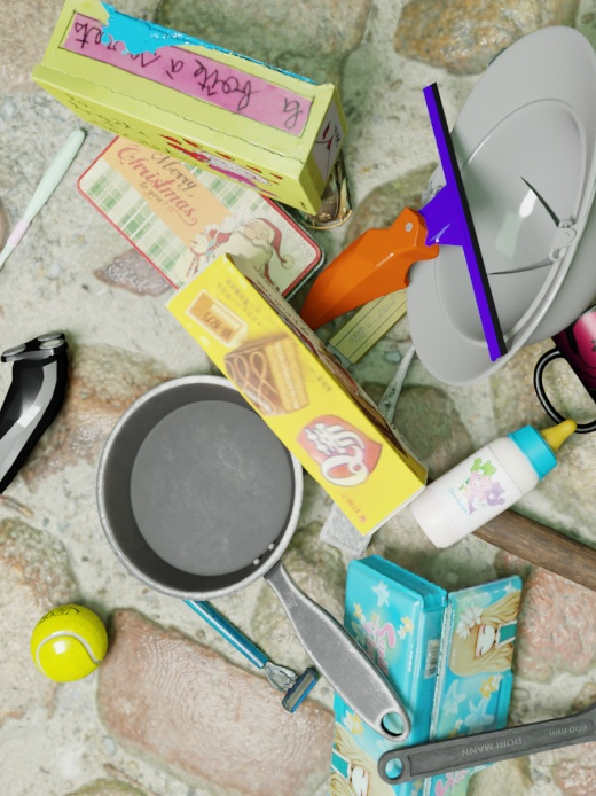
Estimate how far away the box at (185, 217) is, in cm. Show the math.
Opposite edges: (81, 173), (309, 279)
Real span: about 21.5 cm
Span in the image = sqrt((309 - 81)^2 + (279 - 173)^2) = 251 px
Focal length: about 1050 px
Depth = focal length * real span / span in the image = 1050 * 21.5 / 251 = 89.9 cm
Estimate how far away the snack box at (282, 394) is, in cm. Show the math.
Opposite edges: (199, 272), (402, 509)
Real span: about 24.2 cm
Span in the image = sqrt((402 - 199)^2 + (509 - 272)^2) = 312 px
Depth = focal length * real span / span in the image = 1050 * 24.2 / 312 = 81.4 cm
